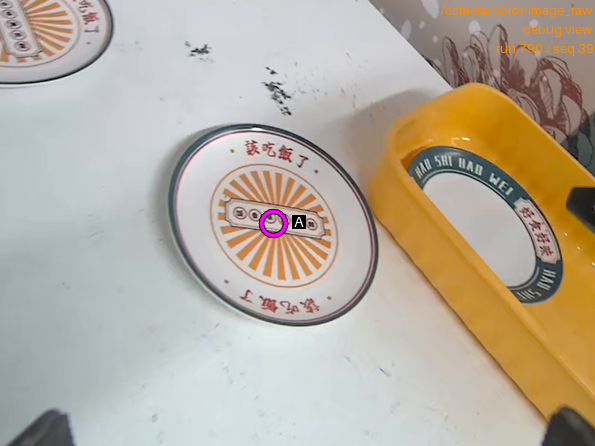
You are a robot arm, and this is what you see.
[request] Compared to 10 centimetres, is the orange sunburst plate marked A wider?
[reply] yep
